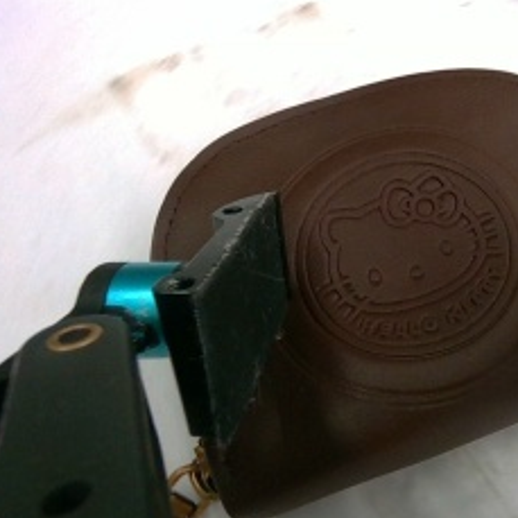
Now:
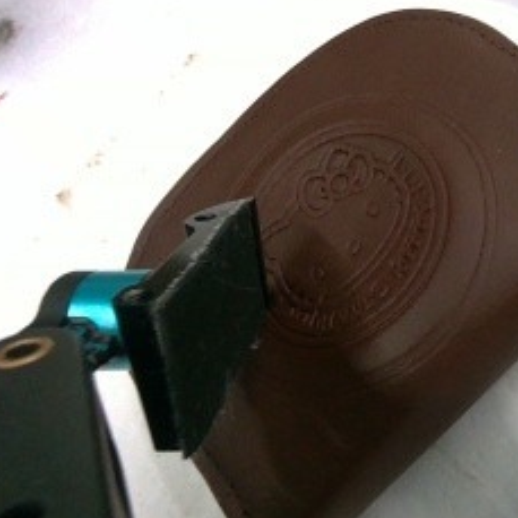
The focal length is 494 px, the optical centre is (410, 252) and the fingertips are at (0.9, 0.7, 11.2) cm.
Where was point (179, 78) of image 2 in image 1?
[279, 33]
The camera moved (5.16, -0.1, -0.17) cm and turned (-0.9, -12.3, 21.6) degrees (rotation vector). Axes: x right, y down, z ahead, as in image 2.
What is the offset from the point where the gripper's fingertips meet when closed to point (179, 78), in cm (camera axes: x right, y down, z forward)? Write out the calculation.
Match in image 1: (279, 33)
Lens distortion: small
Corrected for the turn = (279, 33) rotated by (0.9, 12.3, -21.6) degrees = (316, 77)
Parallax in x = 316 - 179 = 137 px
Pixels from centre = 316 - 410 = -94 px
Depth = (focal length * move right - pixels from centre * move ahead) / parallax = (494 * 5.16 - (-94) * (-0.17)) / 137 = (2549.04 - 15.98) / 137 = 2533.06 / 137 = 18.5 cm
Right of the camera = (x - centre x) * depth / focal length = (179 - 410) * 18.5 / 494 = -8.7 cm
Down from the camera = (y - centre y) * depth / focal length = (78 - 252) * 18.5 / 494 = -6.5 cm
From the fingertips = (right, down, depth) - fingertips = (-8.7, -6.5, 18.5) - (0.9, 0.7, 11.2) = (-9.6, -7.2, 7.3) cm
Between the fingers? no
